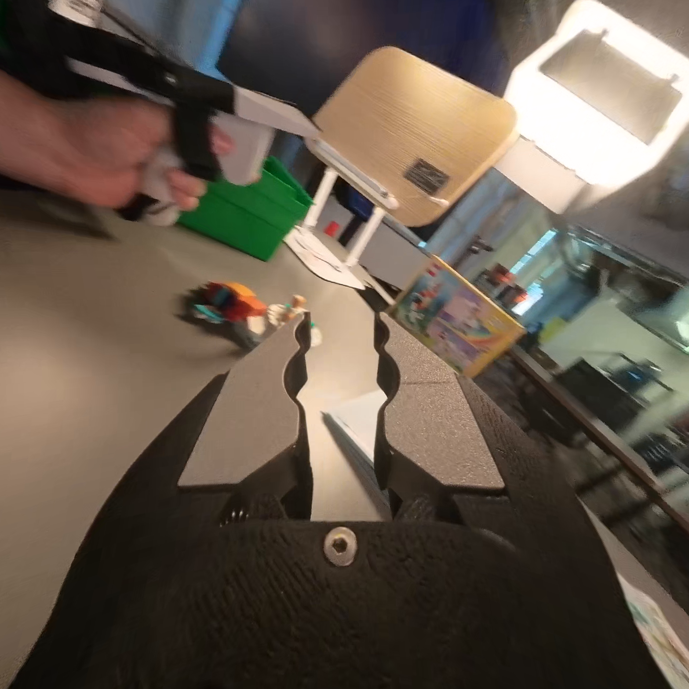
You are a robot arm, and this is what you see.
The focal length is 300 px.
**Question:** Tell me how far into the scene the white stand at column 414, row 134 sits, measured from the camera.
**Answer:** About 49.6 centimetres.

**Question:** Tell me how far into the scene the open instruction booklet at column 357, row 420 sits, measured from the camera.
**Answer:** About 25.5 centimetres.

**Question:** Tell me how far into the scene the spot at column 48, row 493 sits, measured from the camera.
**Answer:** About 11.1 centimetres.

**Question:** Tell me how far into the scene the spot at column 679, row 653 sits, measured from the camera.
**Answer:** About 29.6 centimetres.

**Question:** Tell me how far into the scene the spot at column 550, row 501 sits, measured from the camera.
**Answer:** About 6.1 centimetres.

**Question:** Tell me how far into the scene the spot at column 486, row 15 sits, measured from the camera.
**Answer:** About 134.8 centimetres.

